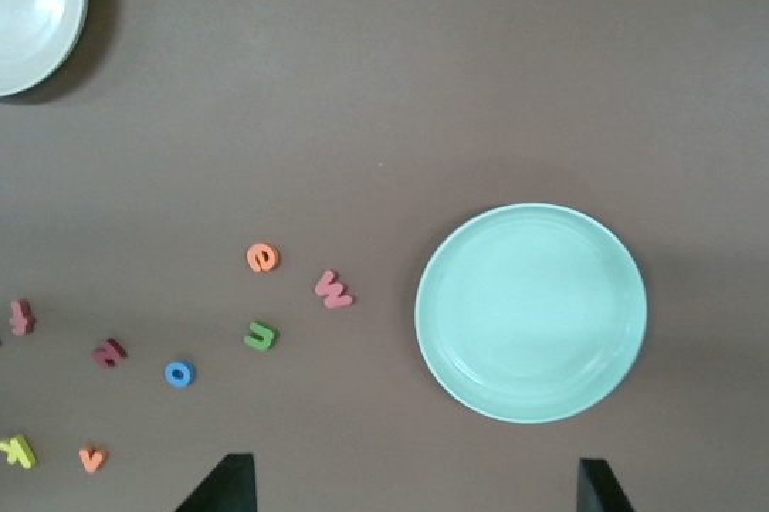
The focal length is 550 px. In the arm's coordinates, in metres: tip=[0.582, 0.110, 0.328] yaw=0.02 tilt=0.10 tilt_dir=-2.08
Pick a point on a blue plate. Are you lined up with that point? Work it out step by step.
Blue plate: pixel (531, 297)
Where the gripper would land: (459, 263)
Offset right in the image ≈ 0.062 m
Offset up in the image ≈ -0.031 m
Image right, in the arm's axes = (cos(yaw), sin(yaw)) = (cos(0.02), sin(0.02)) = (1.000, 0.020)
Image up, in the arm's axes = (-sin(yaw), cos(yaw)) = (-0.020, 1.000)
Move = offset right × image right + offset up × image up = 0.062 × (1.000, 0.020) + (-0.031) × (-0.020, 1.000) = (0.063, -0.030) m
Target = tip + move = (0.582, 0.110) + (0.063, -0.030) = (0.645, 0.080) m
Length of the move = √(0.063² + (-0.030)²) = 0.070 m
Lined up (within 0.02 m)? 0.070 ≥ 0.02, so no
